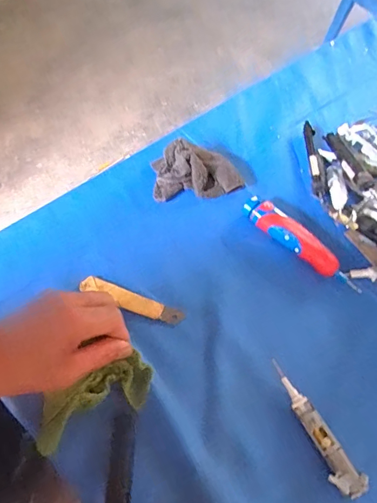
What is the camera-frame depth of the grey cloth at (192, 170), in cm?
55.6
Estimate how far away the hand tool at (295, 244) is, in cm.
49.6
